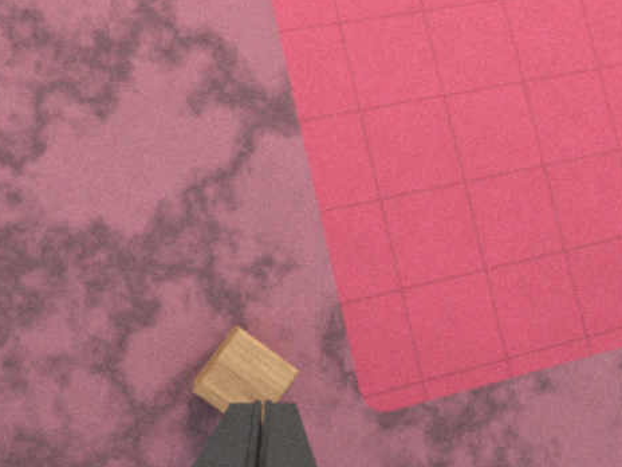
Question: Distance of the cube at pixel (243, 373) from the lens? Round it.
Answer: about 20 centimeters

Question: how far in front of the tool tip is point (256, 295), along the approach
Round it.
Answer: about 8 centimeters

